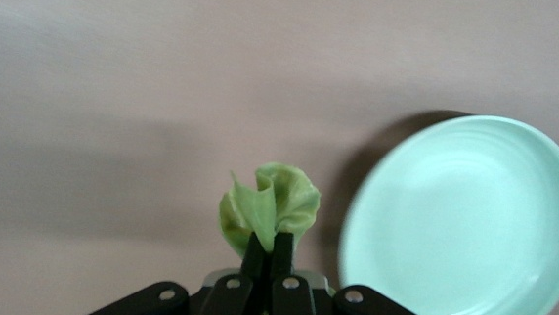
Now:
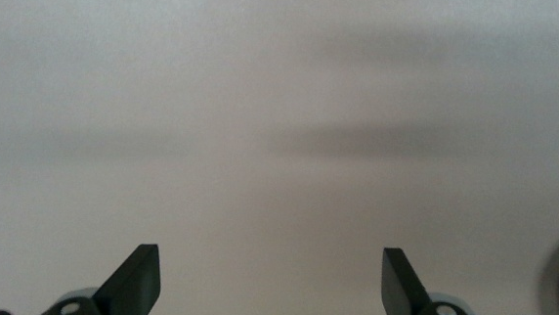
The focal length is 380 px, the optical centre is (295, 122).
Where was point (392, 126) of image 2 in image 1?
[31, 242]
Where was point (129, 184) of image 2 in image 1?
out of view
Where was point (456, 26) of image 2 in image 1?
[126, 113]
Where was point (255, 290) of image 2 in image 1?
out of view
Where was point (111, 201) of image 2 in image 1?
out of view
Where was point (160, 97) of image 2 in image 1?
out of view
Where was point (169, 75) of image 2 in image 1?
out of view
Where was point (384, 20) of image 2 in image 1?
[15, 91]
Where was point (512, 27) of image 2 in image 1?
[207, 123]
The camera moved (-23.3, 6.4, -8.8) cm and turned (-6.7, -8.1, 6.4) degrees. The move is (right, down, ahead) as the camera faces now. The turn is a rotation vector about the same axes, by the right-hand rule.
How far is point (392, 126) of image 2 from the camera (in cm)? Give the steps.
Same point in image 1: (31, 242)
Lens distortion: small
With the camera's turn undone = (31, 242) rotated by (6.7, 8.1, -6.4) degrees = (121, 210)
Disparity in x = 121 − 392 = -271 px
Pixels from centre = 121 − 295 = -174 px
Depth = (focal length × move right − pixels from centre × move ahead) / disparity = (380 × (-23.3) − (-174) × (-8.8)) / (-271) = (-8854 − 1531.2) / (-271) = -10385.2 / (-271) = 38.3 cm
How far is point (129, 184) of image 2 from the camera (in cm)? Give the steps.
Same point in image 1: out of view, so can't triangulate
Depth ≈ 38.8 cm
